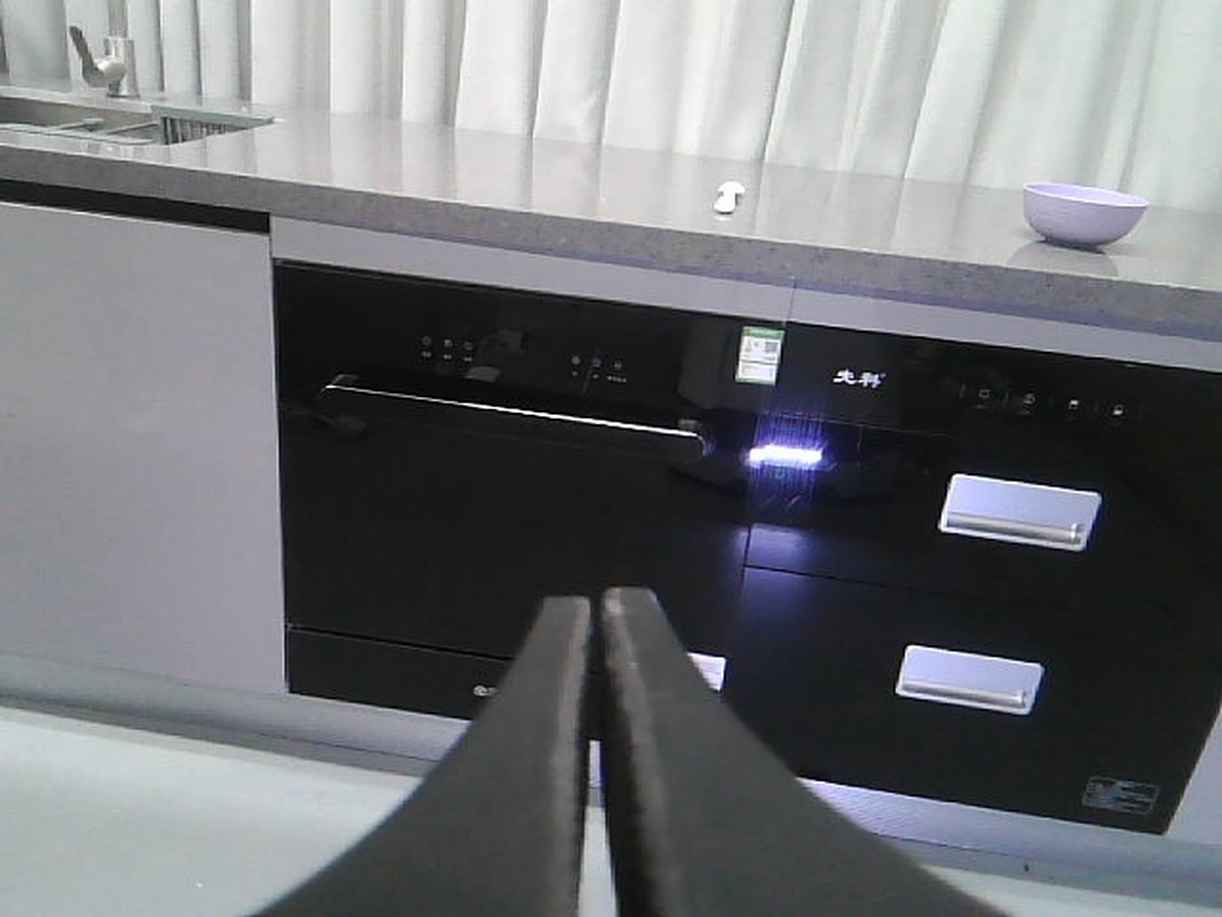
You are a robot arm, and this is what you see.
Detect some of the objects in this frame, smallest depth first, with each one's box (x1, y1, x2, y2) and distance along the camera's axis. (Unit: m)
small white object: [1023, 181, 1149, 246], 1.058 m
small white object: [938, 474, 1102, 552], 1.087 m
small white object: [895, 644, 1044, 716], 1.177 m
metal sink: [0, 88, 273, 145], 1.454 m
metal faucet: [69, 0, 137, 97], 1.482 m

